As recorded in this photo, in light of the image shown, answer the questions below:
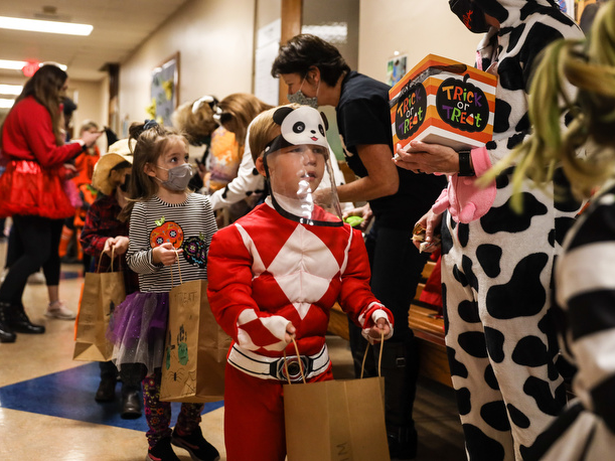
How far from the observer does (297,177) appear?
1600 mm

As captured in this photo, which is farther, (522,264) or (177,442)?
(177,442)

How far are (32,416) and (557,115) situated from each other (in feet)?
8.33

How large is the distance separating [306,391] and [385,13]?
3.01 meters

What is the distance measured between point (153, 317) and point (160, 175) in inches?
19.9

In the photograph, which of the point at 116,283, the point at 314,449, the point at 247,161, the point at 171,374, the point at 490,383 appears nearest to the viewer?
the point at 314,449

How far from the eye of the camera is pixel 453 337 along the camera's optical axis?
1.60 meters

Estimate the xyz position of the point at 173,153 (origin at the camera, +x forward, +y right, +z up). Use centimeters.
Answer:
(236, -48, 28)

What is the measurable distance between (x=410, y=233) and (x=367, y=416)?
3.12 ft

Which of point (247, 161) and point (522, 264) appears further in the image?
point (247, 161)

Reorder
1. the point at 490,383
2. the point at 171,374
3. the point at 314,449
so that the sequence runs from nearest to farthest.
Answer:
the point at 314,449, the point at 490,383, the point at 171,374

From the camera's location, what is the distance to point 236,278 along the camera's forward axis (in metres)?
1.51

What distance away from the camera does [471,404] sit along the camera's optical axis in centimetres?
159

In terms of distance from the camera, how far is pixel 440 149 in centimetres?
145

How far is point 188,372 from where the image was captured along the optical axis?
6.35 ft

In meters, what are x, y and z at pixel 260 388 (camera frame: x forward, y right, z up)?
(1.55, -0.11, -0.37)

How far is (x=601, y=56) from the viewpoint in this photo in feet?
2.74

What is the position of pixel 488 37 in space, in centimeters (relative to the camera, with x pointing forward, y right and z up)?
(160, 44, 47)

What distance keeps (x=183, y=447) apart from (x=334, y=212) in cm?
114

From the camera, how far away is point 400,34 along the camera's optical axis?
144 inches

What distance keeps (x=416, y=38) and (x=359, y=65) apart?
2.10 feet

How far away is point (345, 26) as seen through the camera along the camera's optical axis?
14.3 ft

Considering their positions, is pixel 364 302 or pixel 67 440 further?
pixel 67 440
